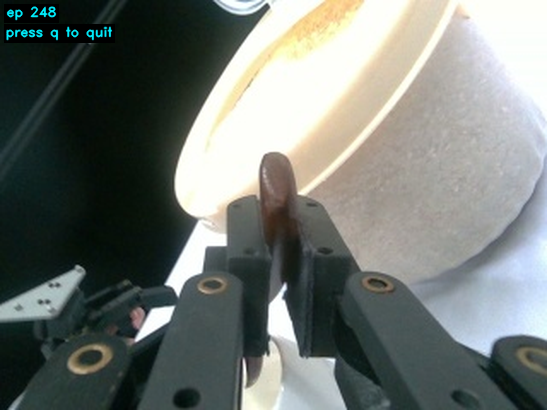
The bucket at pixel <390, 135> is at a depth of 15.6 centimetres.
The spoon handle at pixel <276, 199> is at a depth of 8.8 centimetres.
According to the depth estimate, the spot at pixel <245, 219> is 9.5 centimetres from the camera.
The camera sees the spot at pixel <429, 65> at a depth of 15.1 centimetres.
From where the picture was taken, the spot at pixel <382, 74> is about 13.7 centimetres away.
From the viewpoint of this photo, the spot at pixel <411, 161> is 16.5 centimetres away.
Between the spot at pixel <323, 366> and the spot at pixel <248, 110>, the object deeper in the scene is the spot at pixel <248, 110>.
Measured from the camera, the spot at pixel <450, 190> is 17.8 centimetres away.
